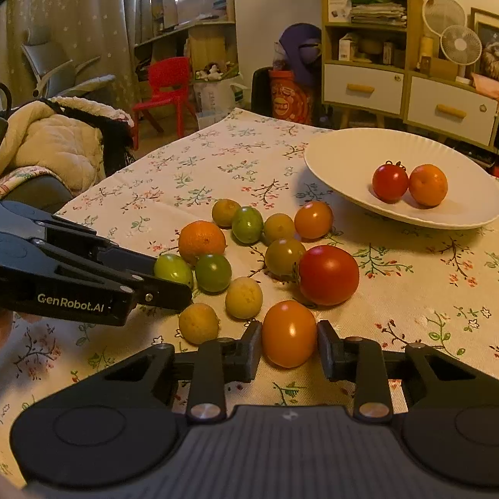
Question: Is the red tomato at <328, 272> more or less of a hazard to an arm working on the left side of the view than to one on the right?
Answer: less

Question: To wedge a folded napkin into the gap between the green fruit at <247, 224> and the red tomato at <328, 272>, which side of the green fruit at <247, 224> should it go against, from the camera's view: left or right?
Answer: right

Question: Would someone who claims the white ribbed plate at <343, 158> lies right of the image centre be mistaken?
Answer: no

